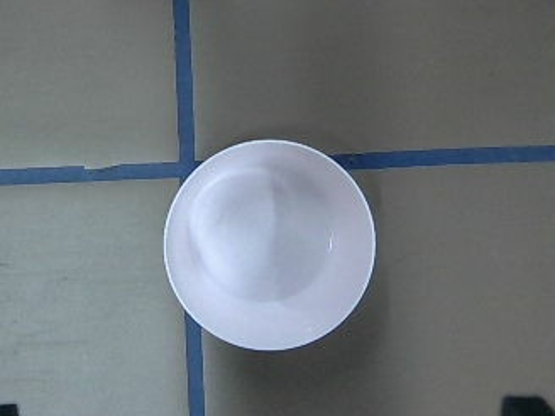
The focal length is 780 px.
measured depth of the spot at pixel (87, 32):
0.465 m
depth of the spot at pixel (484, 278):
0.506 m
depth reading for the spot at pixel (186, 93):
0.475 m
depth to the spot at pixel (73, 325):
0.486 m
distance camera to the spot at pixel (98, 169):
0.476 m
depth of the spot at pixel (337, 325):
0.459 m
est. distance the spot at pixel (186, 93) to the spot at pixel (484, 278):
0.217 m
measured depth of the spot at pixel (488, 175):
0.499 m
